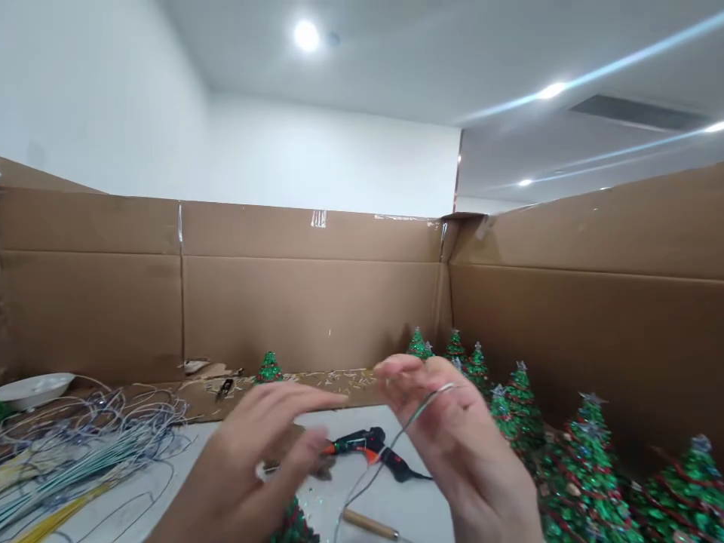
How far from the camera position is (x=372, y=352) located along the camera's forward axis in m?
0.76

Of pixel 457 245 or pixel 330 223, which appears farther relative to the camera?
pixel 457 245

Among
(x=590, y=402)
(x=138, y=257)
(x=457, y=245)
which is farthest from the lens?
(x=457, y=245)

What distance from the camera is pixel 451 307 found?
2.664 ft

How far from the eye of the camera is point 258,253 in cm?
62.4

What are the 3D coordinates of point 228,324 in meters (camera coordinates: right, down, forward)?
(-0.367, 0.193, 0.637)

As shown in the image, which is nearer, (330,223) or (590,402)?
(590,402)

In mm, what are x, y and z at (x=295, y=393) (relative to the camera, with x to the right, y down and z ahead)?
(-49, 118, 172)

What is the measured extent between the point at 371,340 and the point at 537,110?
2626 mm

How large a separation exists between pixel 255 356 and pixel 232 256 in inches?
15.05

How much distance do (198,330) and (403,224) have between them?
69.0cm

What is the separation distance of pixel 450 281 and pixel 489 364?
0.41 metres

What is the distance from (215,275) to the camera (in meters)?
0.60

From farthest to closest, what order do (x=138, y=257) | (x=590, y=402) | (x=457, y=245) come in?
(x=457, y=245), (x=138, y=257), (x=590, y=402)

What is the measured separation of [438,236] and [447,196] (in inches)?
67.09

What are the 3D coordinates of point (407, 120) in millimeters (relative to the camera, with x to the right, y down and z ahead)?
(293, -1324, 1602)

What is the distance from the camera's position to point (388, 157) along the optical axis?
1.65 m

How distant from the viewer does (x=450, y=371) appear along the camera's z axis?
0.17 m

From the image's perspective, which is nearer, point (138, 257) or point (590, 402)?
point (590, 402)

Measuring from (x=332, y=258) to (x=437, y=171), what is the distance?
1.76 m

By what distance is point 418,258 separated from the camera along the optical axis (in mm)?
748

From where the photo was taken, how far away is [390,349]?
773 mm

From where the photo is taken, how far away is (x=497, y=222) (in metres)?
0.62
